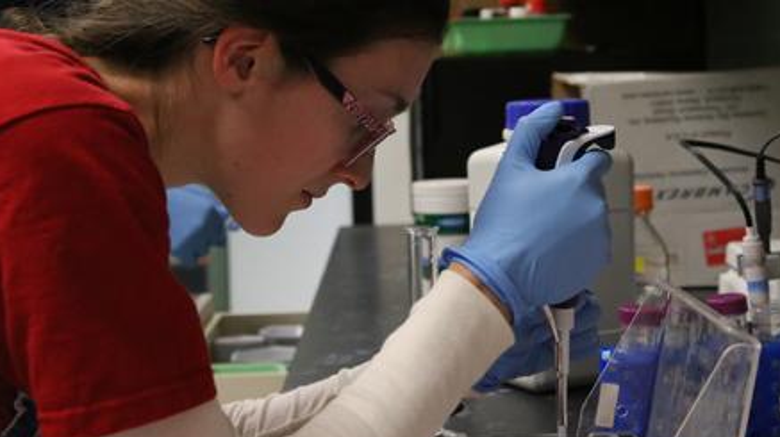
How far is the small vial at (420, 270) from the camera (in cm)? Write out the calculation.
Edge pixels: (414, 225), (417, 301)
Real size ≈ 9.0 cm
Size in the image = √((417 - 414)² + (301 - 225)²) = 76 px
Focal length ≈ 1260 px
Distance from the camera = focal length · real size / size in the image = 1260 · 9.0 / 76 = 149.2 cm
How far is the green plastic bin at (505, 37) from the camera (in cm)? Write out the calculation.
Edge pixels: (445, 37), (565, 32)
Real size ≈ 27.3 cm
Size in the image = √((565 - 445)² + (37 - 32)²) = 120 px
Distance from the camera = focal length · real size / size in the image = 1260 · 27.3 / 120 = 286.6 cm
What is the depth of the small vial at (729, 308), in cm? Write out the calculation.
Edge pixels: (705, 298), (747, 323)
Real size ≈ 4.8 cm
Size in the image = √((747 - 705)² + (323 - 298)²) = 49 px
Distance from the camera = focal length · real size / size in the image = 1260 · 4.8 / 49 = 123.4 cm
